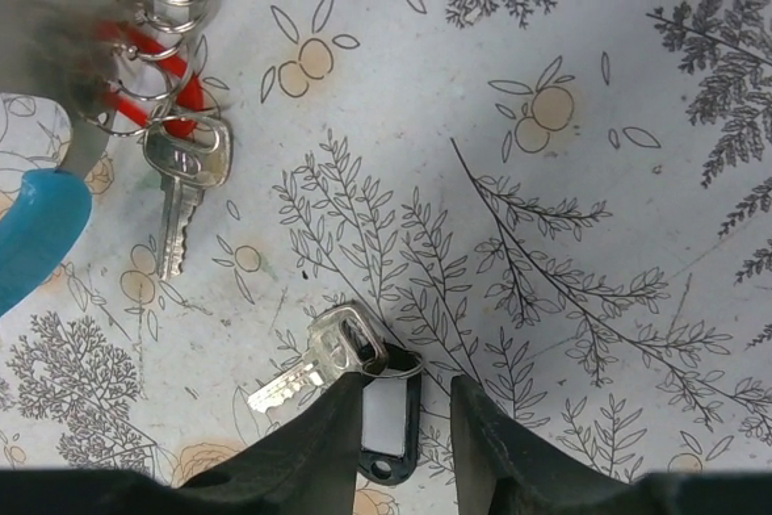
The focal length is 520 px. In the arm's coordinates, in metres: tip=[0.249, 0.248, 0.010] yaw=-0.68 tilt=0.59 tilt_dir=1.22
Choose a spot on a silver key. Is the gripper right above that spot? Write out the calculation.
Silver key: at (331, 355)
Where the gripper would land: (408, 380)
Error right in the picture ≈ -0.024 m
Error up in the picture ≈ 0.006 m
Picture right, in the arm's axes = (cos(yaw), sin(yaw)) = (cos(-0.68), sin(-0.68)) = (0.778, -0.629)
Picture up, in the arm's axes = (-sin(yaw), cos(yaw)) = (0.629, 0.778)
Move = error right × picture right + error up × picture up = -0.024 × (0.778, -0.629) + 0.006 × (0.629, 0.778) = (-0.015, 0.020) m
Goal = tip + move = (0.249, 0.248) + (-0.015, 0.020) = (0.234, 0.268) m
Length of the move = √((-0.015)² + 0.020²) = 0.025 m
Lined up (within 0.02 m)? 0.025 ≥ 0.02, so no
